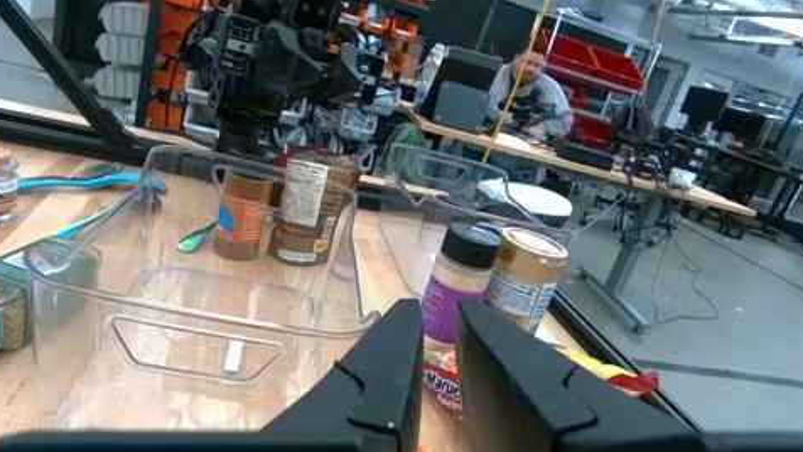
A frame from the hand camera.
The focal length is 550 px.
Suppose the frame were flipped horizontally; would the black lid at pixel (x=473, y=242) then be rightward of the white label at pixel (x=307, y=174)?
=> no
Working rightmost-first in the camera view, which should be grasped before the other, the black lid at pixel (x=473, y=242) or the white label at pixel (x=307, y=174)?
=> the black lid
